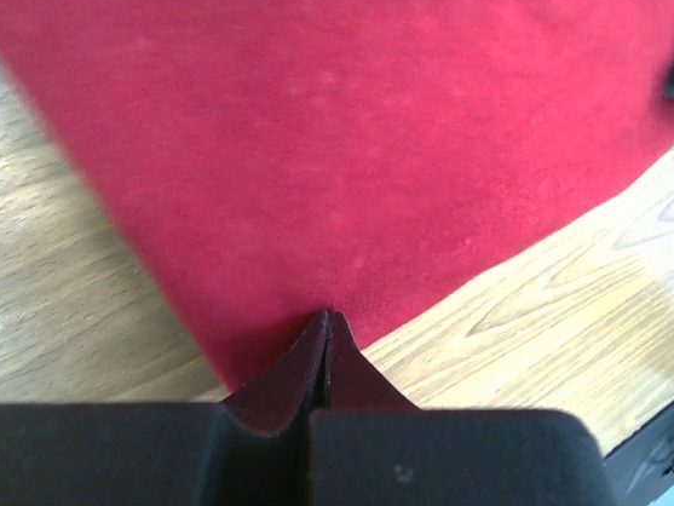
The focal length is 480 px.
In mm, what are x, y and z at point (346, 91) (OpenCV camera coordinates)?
(3, -43, 127)

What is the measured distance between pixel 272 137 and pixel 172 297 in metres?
0.050

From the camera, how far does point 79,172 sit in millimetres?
106

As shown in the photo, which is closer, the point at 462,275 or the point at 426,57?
the point at 426,57

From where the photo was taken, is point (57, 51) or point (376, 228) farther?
point (376, 228)

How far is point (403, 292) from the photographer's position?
16.5 centimetres

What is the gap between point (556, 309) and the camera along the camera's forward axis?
22.2 centimetres

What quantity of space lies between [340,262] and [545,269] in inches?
4.22

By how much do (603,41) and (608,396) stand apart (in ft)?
0.727

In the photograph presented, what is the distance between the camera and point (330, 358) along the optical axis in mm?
101

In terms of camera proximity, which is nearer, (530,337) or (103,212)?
(103,212)

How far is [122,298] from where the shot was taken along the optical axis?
4.77 inches

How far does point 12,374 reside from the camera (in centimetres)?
11.5

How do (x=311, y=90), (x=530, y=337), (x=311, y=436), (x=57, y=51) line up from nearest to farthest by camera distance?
(x=311, y=436) → (x=57, y=51) → (x=311, y=90) → (x=530, y=337)

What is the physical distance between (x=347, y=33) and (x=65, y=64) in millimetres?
65

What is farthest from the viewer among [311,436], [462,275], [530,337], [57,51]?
[530,337]

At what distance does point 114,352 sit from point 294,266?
0.054 metres

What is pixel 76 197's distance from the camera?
10.7cm

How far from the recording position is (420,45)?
0.131 m

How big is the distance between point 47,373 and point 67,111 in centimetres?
6.5

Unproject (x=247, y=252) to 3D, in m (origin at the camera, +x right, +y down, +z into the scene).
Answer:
(-0.025, 0.000, 0.132)

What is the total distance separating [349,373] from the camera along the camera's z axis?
92mm

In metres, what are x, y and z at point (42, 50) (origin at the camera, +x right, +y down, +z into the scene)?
(-0.057, -0.040, 0.094)
